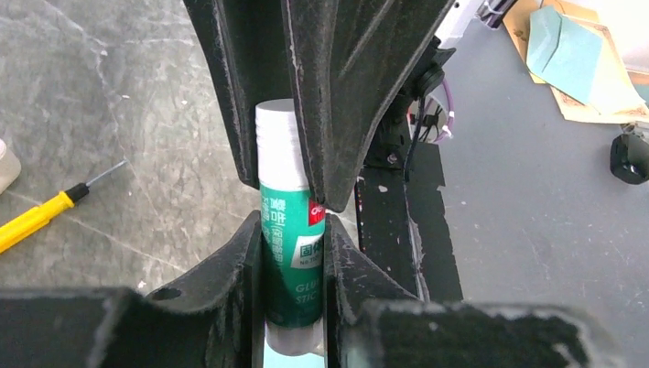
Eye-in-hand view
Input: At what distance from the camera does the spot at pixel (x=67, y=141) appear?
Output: About 41.7 cm.
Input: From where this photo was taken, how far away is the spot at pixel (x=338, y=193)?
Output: About 10.6 cm.
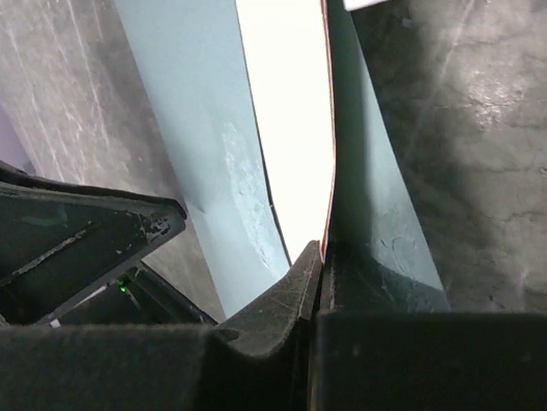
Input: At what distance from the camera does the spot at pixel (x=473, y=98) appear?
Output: About 9.3 cm.
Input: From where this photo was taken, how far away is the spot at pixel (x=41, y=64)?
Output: About 34.4 cm.
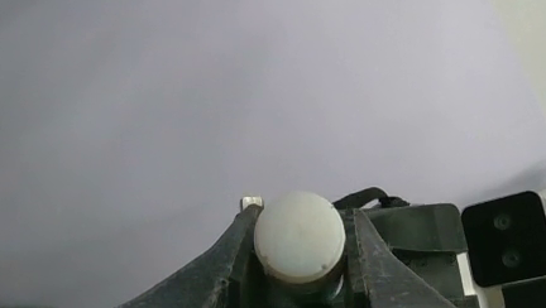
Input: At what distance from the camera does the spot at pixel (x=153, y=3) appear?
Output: About 78.9 cm.
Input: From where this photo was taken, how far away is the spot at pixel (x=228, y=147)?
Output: About 82.5 cm.
